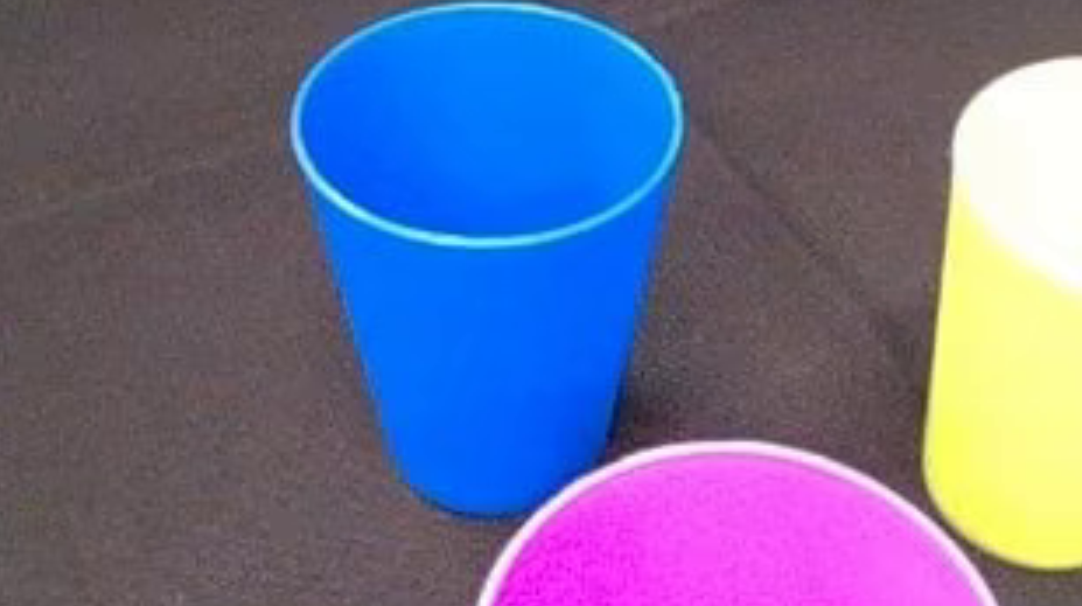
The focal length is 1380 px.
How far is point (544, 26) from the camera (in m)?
0.248
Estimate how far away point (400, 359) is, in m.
0.235
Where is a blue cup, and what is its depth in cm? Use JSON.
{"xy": [488, 145], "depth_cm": 26.3}
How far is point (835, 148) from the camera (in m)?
0.357
